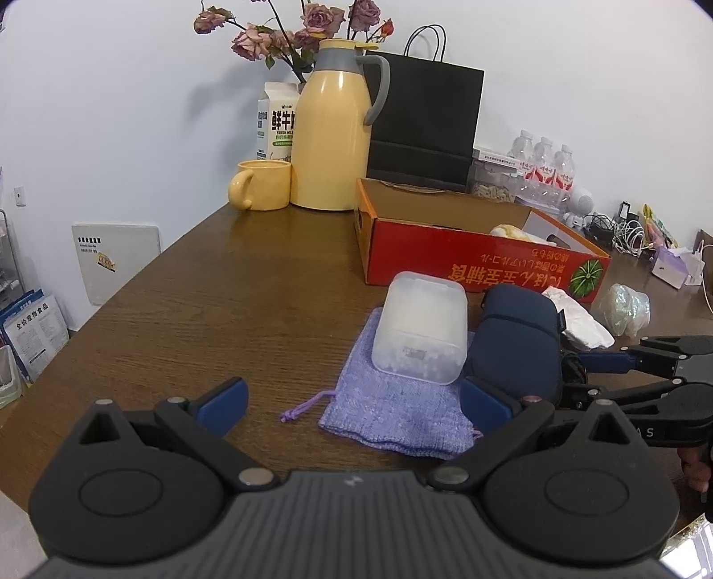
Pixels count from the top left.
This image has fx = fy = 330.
Before I do anything, I need to know how wide the translucent box located at (421, 327) is. Roughly is fine.
0.06m
Identify whichever of the purple pouch located at (392, 409) and the open red carton located at (481, 267) lies farther from the camera.
the open red carton
Let me know the depth of the translucent box located at (421, 327). Roughly is fine.
0.22m
